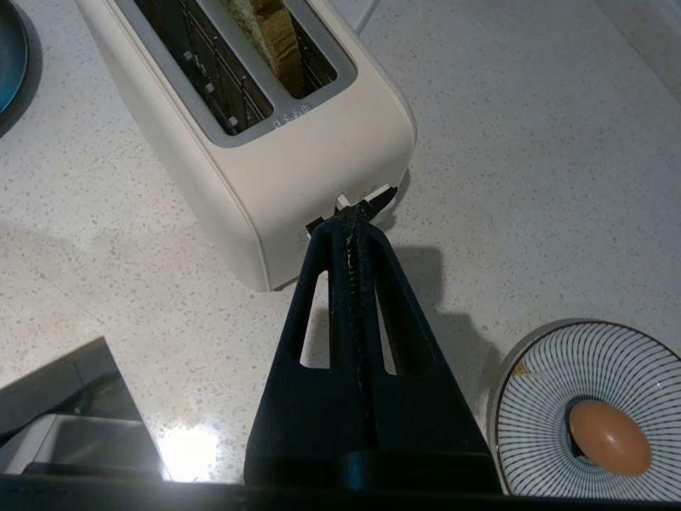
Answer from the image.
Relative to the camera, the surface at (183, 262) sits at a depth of 14.8 inches.
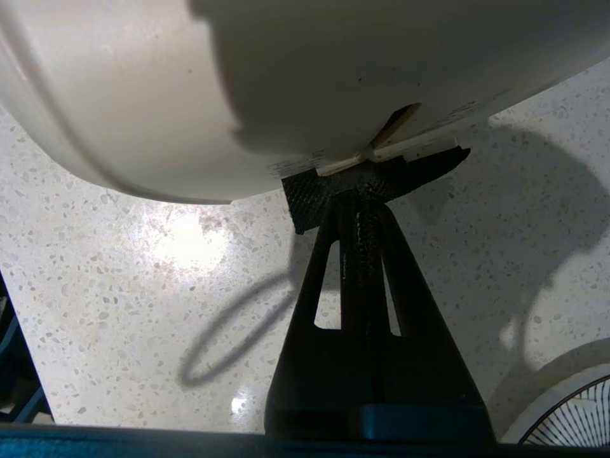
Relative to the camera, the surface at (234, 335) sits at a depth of 9.0 inches.
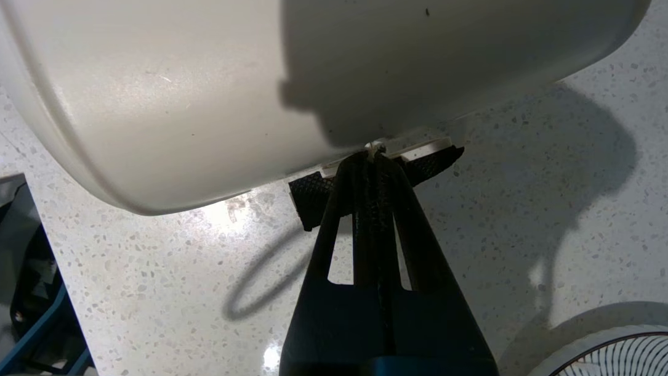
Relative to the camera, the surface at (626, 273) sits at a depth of 9.8 inches.
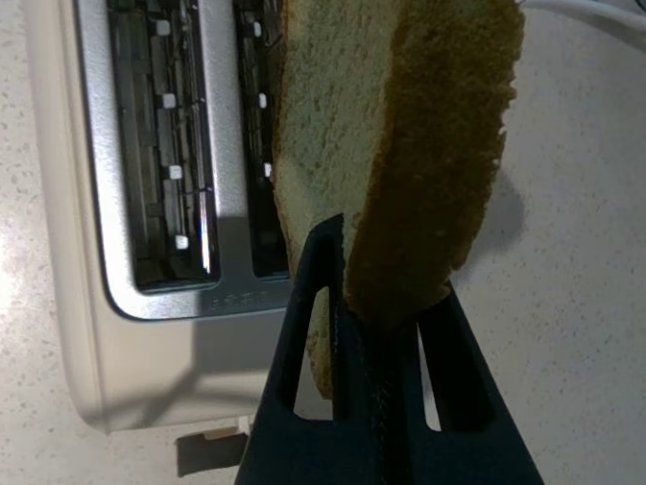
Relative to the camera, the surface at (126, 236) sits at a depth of 8.3 inches.
